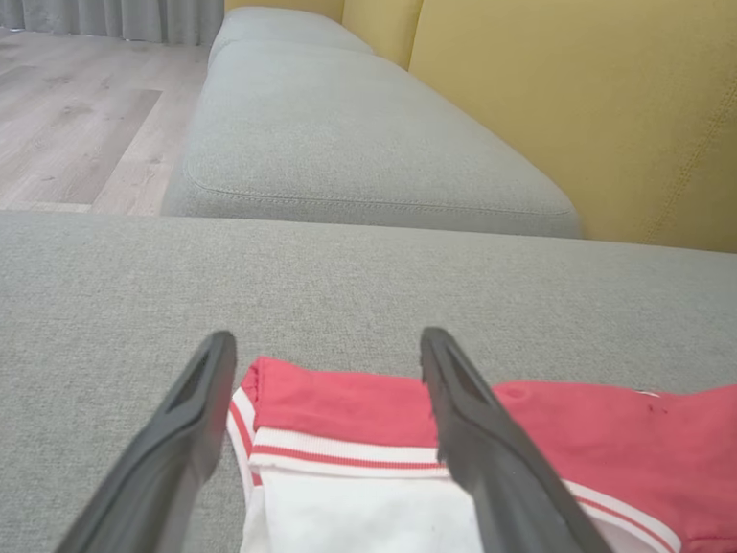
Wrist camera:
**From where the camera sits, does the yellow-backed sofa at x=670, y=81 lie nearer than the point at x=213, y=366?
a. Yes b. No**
b

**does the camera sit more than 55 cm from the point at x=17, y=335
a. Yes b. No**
b

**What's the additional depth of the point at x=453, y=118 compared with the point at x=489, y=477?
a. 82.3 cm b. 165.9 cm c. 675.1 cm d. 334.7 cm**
a

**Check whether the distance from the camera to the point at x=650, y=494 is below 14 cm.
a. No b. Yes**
a

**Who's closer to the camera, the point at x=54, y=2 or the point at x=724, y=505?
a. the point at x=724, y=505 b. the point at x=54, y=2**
a

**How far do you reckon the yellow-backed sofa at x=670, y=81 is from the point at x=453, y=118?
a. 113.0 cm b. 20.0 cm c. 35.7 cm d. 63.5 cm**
c

